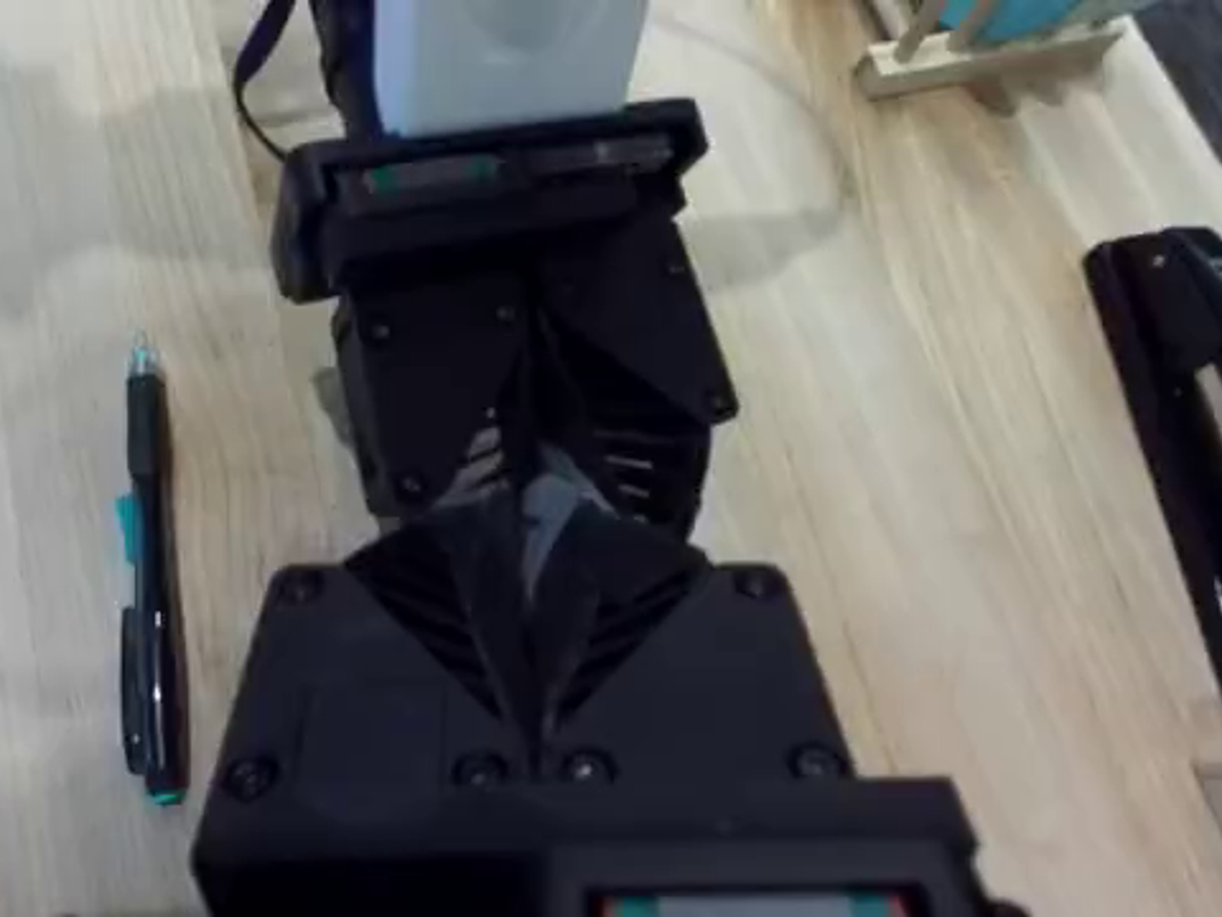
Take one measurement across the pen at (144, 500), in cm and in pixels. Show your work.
Physical span ≈ 14.6 cm
Edge pixels: (139, 337), (156, 800)
Span in pixels = √((156 - 139)² + (800 - 337)²) = 463 px
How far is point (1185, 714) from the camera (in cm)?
31.6
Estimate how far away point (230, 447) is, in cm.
30.2
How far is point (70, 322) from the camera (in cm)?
30.9
